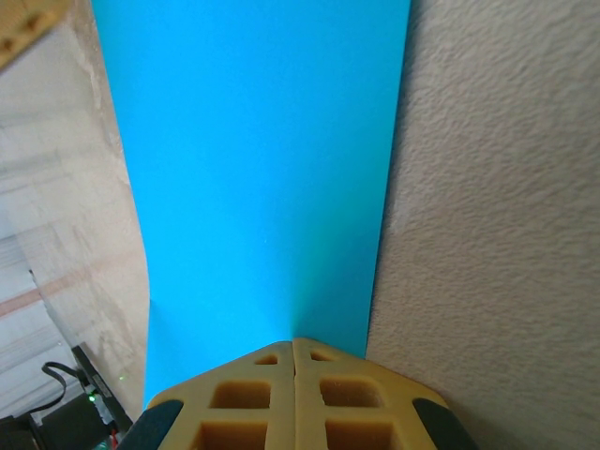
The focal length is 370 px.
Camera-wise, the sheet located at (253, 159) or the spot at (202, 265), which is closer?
The sheet located at (253, 159) is closer.
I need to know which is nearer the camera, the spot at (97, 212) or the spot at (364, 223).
The spot at (364, 223), by the look of it.
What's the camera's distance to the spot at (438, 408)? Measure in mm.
It's roughly 61 mm from the lens.
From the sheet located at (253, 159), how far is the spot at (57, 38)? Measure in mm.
About 103 mm apart.
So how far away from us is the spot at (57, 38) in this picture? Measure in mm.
About 126 mm.
